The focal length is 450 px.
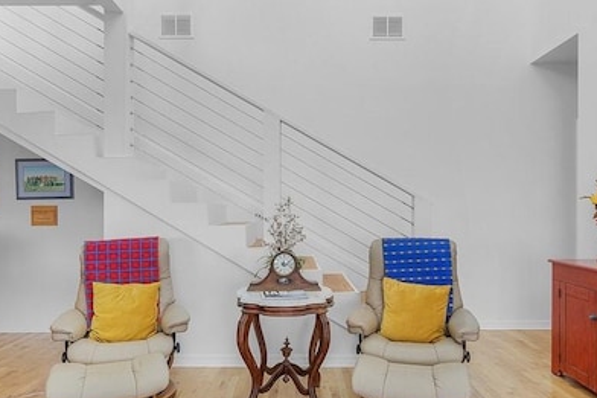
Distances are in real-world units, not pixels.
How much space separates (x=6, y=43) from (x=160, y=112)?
5.44ft

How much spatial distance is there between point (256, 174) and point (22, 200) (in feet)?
7.64

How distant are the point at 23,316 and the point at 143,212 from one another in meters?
2.01

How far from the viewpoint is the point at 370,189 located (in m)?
4.48

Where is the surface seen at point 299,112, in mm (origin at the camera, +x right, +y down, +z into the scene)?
(-7, -854, 4531)

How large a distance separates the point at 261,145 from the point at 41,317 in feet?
8.99

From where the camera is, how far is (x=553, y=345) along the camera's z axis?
11.0 feet

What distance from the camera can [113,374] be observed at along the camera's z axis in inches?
84.1

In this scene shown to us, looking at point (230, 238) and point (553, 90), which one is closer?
point (230, 238)

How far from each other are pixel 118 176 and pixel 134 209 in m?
0.28

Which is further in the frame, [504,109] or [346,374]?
[504,109]

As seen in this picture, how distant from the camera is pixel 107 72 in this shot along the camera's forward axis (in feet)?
11.6

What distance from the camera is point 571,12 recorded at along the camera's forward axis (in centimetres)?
411

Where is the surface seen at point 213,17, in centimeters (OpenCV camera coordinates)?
(-85, -178, 448)

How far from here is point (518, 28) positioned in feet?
15.2

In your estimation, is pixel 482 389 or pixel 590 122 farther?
pixel 590 122

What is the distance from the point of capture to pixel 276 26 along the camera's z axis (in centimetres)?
452

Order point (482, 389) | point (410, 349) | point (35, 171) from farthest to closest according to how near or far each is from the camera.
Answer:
point (35, 171) → point (482, 389) → point (410, 349)

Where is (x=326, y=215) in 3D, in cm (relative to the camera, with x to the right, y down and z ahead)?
(26, 17, 442)

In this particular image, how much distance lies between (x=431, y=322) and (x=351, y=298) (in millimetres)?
690

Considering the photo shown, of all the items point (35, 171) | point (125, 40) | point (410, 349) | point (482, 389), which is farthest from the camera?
point (35, 171)

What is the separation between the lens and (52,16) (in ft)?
14.4

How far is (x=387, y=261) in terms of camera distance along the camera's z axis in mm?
3083
